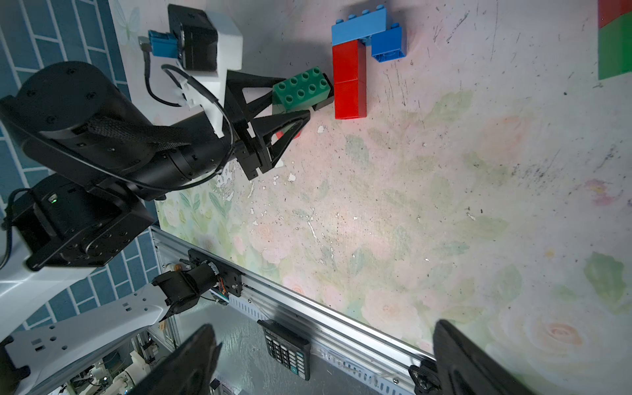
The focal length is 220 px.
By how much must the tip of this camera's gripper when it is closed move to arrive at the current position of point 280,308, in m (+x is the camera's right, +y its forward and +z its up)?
(-0.086, 0.405, -0.168)

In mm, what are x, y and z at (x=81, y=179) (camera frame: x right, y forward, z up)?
(-201, 188, 19)

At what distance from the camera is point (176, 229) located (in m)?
0.646

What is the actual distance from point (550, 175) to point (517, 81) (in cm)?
9.5

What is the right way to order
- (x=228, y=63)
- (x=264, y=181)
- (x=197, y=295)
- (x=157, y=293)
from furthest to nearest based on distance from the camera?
(x=197, y=295), (x=157, y=293), (x=264, y=181), (x=228, y=63)

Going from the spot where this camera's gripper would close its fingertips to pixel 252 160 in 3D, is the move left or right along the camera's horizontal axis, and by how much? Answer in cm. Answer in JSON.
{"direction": "left", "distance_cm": 8.0}

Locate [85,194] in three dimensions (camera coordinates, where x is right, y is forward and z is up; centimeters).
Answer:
(-21.2, 20.1, 0.8)

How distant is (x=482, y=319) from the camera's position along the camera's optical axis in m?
0.296

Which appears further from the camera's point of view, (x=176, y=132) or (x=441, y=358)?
(x=176, y=132)

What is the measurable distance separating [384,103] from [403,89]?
26 millimetres

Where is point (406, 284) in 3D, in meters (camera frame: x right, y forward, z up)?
(0.132, 0.336, -0.113)

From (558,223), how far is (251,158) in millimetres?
338

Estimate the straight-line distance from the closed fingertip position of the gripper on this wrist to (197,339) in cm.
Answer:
4.8

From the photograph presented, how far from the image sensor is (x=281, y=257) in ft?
1.497

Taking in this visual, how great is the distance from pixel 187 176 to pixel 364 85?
0.235m

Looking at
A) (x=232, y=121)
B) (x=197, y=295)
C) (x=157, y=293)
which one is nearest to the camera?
(x=232, y=121)

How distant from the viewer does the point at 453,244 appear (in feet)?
0.949

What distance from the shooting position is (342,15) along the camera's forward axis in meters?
0.285

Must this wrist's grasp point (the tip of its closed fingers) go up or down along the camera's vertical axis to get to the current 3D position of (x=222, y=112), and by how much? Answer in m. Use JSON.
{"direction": "up", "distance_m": 0.134}

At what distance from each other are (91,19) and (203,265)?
597 mm

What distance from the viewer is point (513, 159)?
0.780 feet

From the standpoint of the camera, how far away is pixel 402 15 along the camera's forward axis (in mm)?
253

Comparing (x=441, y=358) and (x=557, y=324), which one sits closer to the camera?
(x=441, y=358)

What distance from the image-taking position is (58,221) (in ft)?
0.635

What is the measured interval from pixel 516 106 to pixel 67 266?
1.596 ft

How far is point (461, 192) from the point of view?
0.884 ft

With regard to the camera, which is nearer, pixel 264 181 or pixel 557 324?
pixel 557 324
